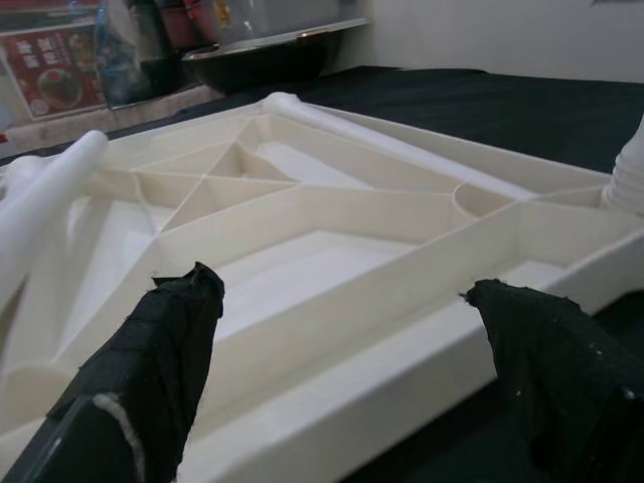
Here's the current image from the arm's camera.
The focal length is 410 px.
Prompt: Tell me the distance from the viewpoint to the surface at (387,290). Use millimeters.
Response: 155 millimeters

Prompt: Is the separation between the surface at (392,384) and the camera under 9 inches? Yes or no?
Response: yes

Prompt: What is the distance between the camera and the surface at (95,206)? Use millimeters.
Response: 322 millimeters

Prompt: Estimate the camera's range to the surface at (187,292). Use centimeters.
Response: 8.3 centimeters

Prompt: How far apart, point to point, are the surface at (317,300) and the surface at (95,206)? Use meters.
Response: 0.258 meters

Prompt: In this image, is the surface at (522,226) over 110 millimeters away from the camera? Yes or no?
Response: yes

